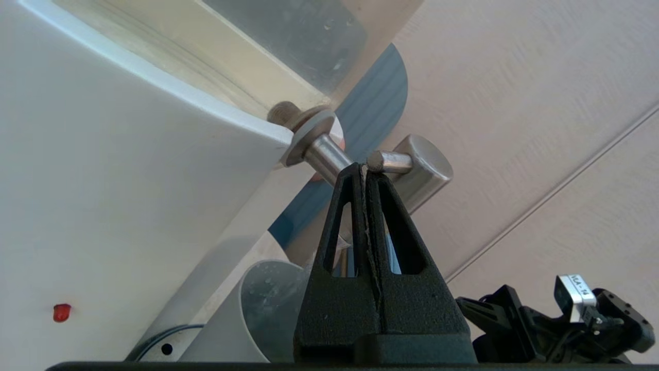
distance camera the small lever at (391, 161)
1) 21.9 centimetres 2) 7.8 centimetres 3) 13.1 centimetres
3)

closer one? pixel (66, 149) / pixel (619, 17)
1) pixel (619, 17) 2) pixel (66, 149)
2)

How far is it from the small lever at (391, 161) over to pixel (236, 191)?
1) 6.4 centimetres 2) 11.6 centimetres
1)

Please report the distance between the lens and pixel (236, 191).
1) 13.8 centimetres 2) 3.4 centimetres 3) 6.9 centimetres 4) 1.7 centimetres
1)

